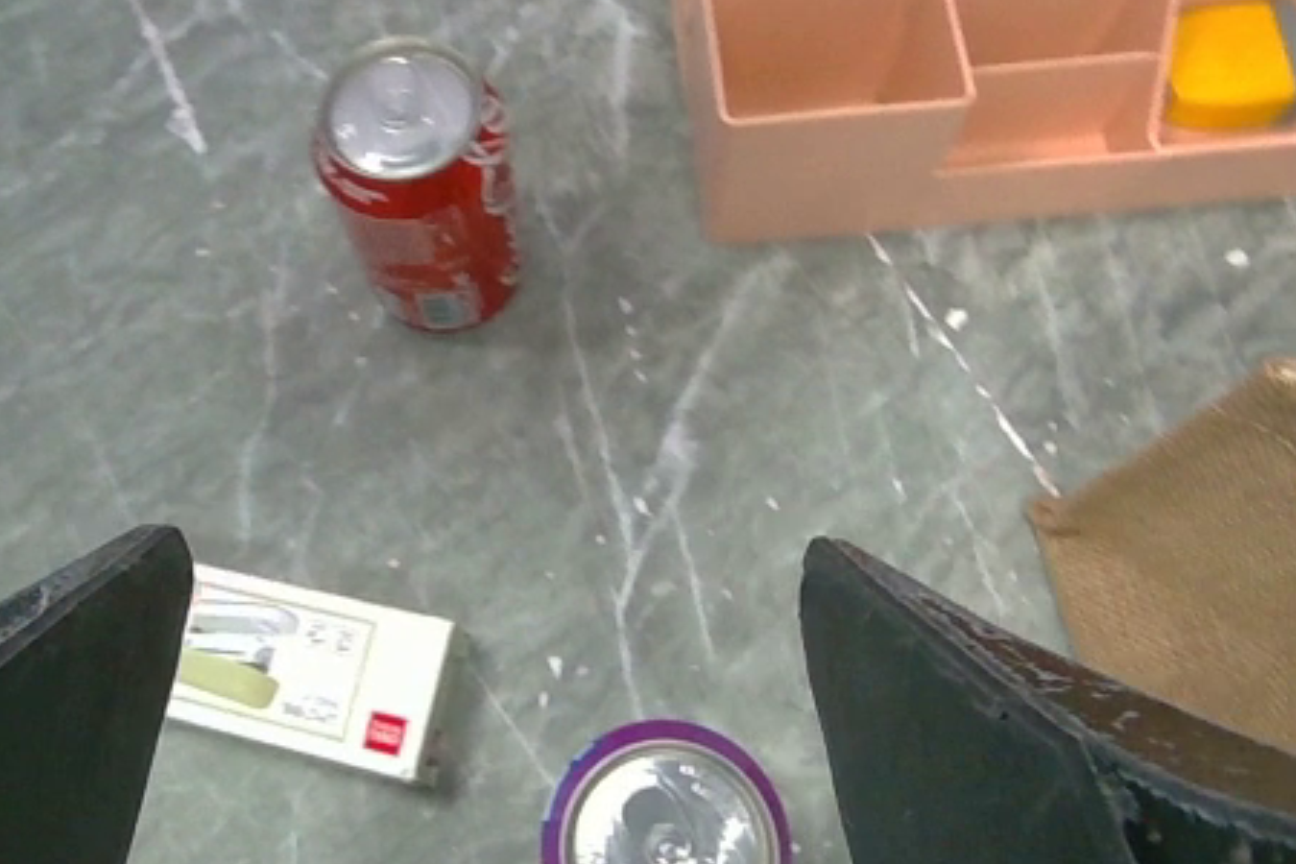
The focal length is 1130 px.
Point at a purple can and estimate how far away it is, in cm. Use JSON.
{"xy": [666, 848], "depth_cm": 28.0}
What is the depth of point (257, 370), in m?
0.459
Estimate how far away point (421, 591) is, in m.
0.423
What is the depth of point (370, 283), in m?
0.437
